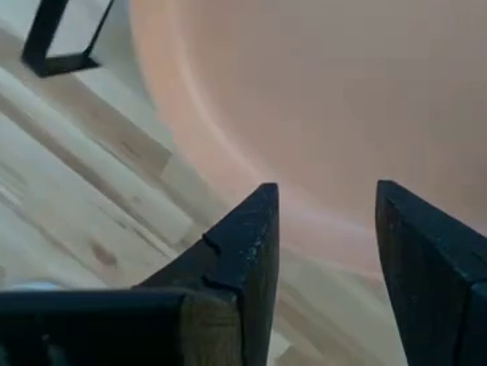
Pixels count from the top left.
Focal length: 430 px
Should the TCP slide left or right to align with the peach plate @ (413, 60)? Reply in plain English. right
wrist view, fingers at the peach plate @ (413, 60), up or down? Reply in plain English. Up, in the image.
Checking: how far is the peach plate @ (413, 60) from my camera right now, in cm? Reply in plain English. The camera is 15.9 cm from the peach plate @ (413, 60).
